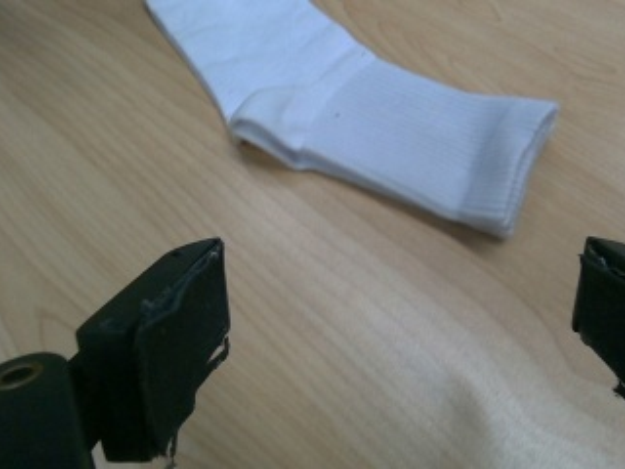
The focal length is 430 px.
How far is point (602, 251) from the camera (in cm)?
8.8
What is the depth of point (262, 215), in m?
0.195
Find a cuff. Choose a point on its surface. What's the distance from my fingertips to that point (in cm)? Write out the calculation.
Where the fingertips would meet: at (398, 258), depth ≈ 11.2 cm
Cuff: at (508, 167), depth ≈ 18.1 cm
Ahead = object depth - fingertip depth = 18.1 - 11.2 = 6.9 cm
Right of the fingertips ≈ 5.3 cm
Down from the fingertips ≈ -3.5 cm
Total distance = sqrt(ahead^2 + right^2 + down^2) = sqrt(6.9^2 + 5.3^2 + (-3.5)^2) = 9.4 cm
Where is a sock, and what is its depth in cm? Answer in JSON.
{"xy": [342, 96], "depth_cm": 21.7}
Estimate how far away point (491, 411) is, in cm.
15.2
